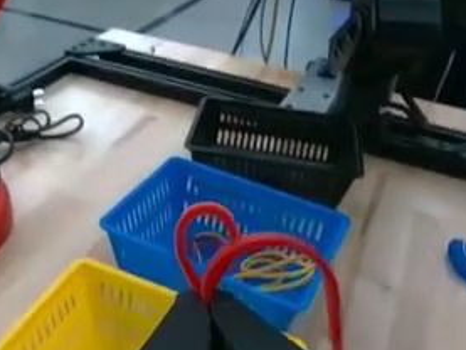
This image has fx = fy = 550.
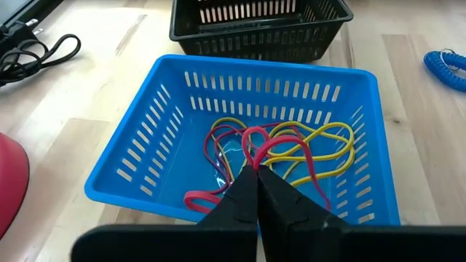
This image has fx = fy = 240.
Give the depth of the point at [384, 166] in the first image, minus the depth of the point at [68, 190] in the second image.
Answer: 42cm.
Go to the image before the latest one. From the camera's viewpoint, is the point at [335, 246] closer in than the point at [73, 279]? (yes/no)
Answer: No.
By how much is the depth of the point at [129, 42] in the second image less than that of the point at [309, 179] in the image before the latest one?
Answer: 20cm.
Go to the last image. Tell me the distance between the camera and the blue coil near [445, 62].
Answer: 22cm.
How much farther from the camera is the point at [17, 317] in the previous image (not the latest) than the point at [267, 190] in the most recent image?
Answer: 28cm.
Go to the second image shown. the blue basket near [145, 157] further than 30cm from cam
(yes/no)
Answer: No.
